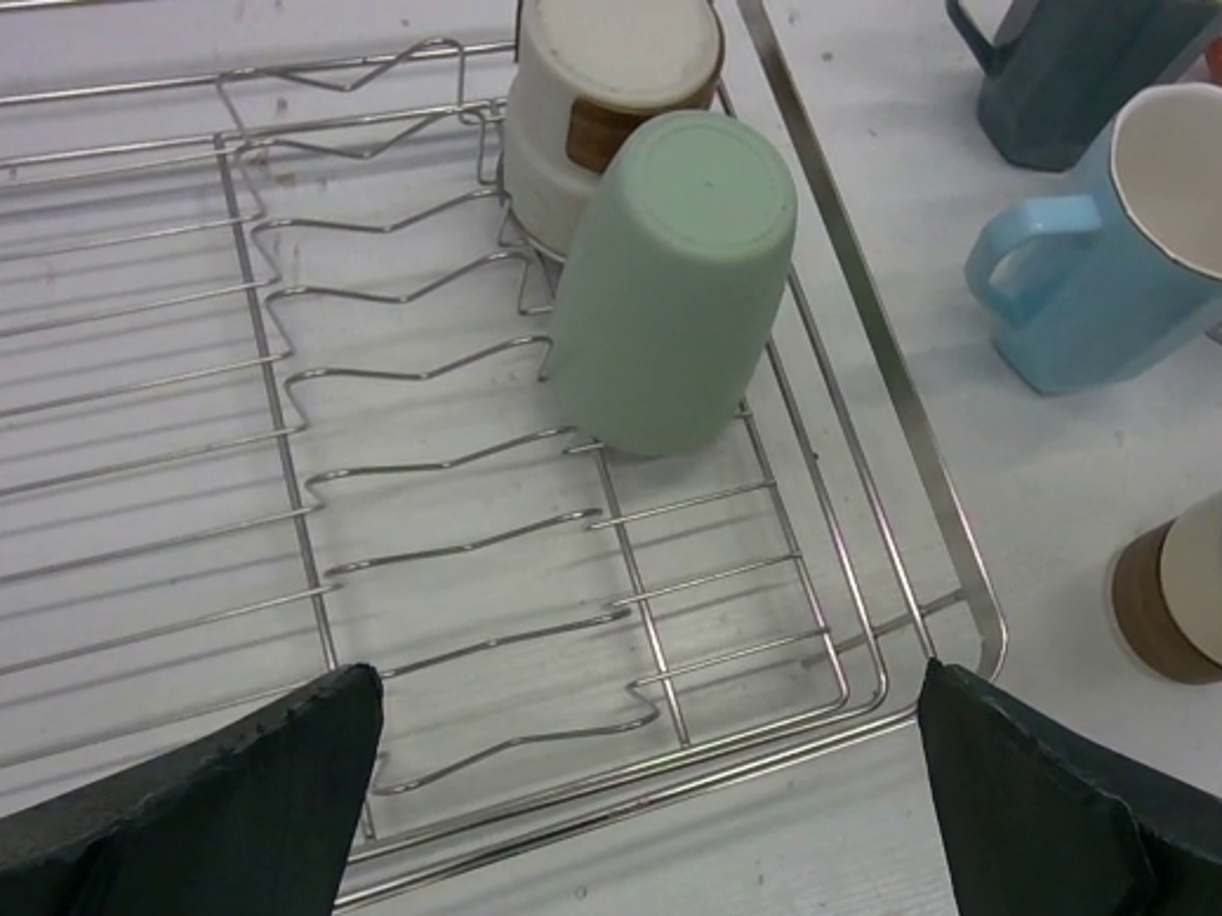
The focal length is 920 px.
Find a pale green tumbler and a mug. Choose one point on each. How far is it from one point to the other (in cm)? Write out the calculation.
Pale green tumbler: at (669, 293), depth: about 26.1 cm
Mug: at (1187, 210), depth: about 34.8 cm
Difference in the image plane: about 20.5 cm
Depth difference = 34.8 - 26.1 = 8.7 cm
Straight-line distance = sqrt(difference in the image plane^2 + depth difference^2) = sqrt(20.5^2 + 8.7^2) = 22.3 cm
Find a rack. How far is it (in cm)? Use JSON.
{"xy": [250, 448], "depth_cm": 34.8}
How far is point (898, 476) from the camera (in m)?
0.39
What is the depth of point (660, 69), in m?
0.29
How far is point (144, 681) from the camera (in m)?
0.32
